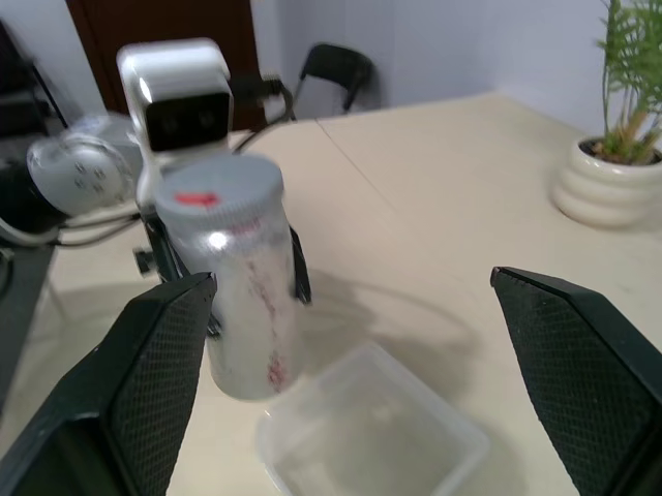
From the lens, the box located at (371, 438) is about 27.3 centimetres away.
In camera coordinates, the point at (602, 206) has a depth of 44.3 centimetres.
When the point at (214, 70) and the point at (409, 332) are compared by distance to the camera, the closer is the point at (214, 70).
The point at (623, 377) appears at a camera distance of 6.0 centimetres.
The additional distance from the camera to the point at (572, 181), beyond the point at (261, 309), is 28.4 centimetres.
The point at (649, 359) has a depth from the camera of 6.1 centimetres.
